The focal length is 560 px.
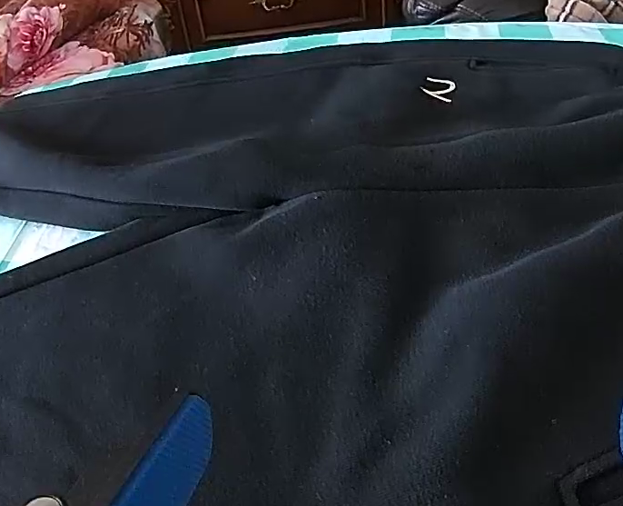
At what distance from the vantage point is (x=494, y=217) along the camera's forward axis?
300mm

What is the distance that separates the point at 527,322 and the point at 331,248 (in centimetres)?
11.3

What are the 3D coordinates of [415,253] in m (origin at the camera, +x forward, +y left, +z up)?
(0.295, -0.055, 0.000)

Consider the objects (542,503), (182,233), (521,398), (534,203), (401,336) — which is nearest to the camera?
(542,503)

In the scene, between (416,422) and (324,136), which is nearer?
(416,422)

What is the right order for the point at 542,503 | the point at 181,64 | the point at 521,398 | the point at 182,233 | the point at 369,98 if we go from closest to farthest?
the point at 542,503 < the point at 521,398 < the point at 182,233 < the point at 369,98 < the point at 181,64

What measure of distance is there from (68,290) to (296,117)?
21.9 centimetres

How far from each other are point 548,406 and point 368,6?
1063mm

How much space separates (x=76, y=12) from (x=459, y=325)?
1.186 m

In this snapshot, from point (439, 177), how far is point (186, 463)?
0.255 m

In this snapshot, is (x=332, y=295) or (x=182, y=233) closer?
(x=332, y=295)

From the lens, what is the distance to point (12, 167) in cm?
46.1

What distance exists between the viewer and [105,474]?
3.45 inches

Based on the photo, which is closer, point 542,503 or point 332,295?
point 542,503

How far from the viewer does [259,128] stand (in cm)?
43.7

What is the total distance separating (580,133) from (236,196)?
0.736 feet

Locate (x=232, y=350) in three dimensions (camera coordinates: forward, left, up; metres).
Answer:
(0.287, 0.042, -0.050)

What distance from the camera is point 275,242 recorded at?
0.322 m

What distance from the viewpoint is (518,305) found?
0.254 m

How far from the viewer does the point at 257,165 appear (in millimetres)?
357

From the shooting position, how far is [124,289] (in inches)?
13.24

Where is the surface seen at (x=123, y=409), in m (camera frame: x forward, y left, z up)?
(0.276, 0.102, -0.081)

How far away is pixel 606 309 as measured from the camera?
0.240 m
